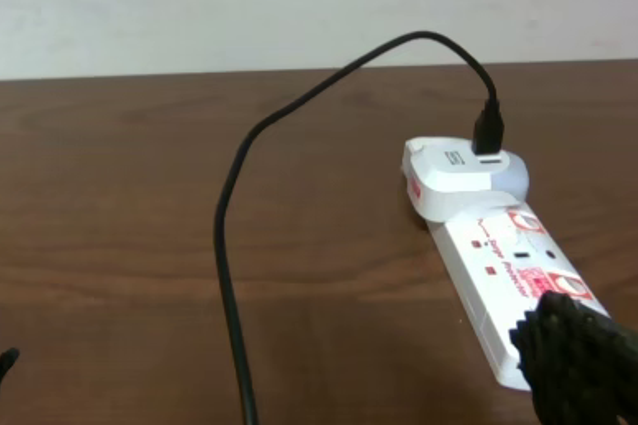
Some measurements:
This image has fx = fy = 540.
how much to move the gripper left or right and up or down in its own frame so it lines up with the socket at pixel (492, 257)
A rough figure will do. right: 14 cm and down: 11 cm
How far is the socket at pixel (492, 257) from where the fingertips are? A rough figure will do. 25 cm
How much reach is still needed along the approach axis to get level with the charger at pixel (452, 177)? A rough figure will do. 22 cm
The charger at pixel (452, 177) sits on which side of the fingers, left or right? right
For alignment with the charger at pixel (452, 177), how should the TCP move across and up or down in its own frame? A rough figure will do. right: 12 cm and down: 8 cm
